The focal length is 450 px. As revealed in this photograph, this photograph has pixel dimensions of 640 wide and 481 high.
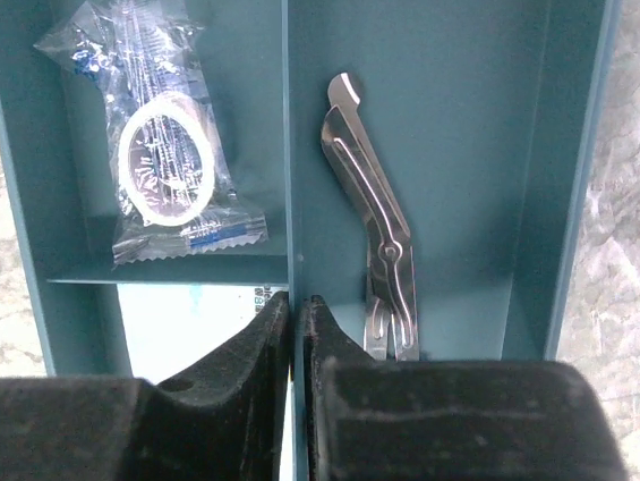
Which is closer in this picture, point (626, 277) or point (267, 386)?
point (267, 386)

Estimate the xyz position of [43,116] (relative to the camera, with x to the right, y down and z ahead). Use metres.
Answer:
(-0.084, -0.038, 0.133)

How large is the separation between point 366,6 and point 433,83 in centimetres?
2.9

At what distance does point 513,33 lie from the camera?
0.130 metres

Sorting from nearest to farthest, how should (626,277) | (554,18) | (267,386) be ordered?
(267,386)
(554,18)
(626,277)

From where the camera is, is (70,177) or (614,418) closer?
(70,177)

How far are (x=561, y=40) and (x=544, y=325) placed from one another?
0.271ft

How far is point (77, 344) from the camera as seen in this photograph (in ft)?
0.500

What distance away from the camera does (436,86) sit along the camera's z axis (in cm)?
13.5

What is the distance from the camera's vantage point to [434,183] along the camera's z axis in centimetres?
14.3

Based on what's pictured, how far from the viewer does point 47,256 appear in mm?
137

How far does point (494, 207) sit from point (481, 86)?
1.48 inches

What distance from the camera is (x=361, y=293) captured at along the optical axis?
155 millimetres

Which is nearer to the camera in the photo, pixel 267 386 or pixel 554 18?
pixel 267 386

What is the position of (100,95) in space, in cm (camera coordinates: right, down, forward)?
(-6.9, -4.6, 14.0)

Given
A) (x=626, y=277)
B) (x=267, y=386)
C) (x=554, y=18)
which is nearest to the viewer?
(x=267, y=386)

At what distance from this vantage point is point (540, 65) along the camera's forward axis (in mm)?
132

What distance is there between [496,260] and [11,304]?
0.176 metres

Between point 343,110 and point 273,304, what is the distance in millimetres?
62

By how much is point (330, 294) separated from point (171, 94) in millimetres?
80

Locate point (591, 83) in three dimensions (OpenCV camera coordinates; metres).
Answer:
(0.070, -0.040, 0.114)

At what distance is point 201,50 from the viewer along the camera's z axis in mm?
134

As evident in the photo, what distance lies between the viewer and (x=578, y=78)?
119 millimetres
